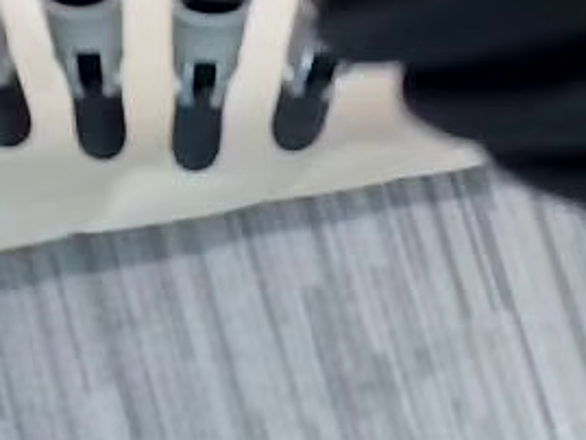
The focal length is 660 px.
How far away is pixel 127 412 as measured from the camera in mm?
591

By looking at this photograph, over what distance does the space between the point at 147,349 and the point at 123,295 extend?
5.8 centimetres

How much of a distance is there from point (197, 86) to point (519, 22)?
0.111 meters

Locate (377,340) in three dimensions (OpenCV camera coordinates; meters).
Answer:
(0.097, 0.143, 0.790)

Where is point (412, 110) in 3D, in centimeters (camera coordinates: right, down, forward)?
(1.7, -1.6, 10.4)

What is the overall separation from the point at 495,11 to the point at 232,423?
2.041 feet

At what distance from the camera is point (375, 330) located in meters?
0.792

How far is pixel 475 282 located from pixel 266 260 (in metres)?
0.324

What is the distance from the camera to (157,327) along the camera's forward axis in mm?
631

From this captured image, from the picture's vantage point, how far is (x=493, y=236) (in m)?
0.945

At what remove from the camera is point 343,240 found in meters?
0.794

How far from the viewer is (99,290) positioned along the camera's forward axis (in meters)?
0.606

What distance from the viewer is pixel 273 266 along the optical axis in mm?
728

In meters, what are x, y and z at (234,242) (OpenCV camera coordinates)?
(-0.065, 0.025, 0.706)

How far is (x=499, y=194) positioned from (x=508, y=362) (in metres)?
0.230

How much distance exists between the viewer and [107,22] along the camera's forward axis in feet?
0.487

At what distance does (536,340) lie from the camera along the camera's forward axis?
0.948 meters
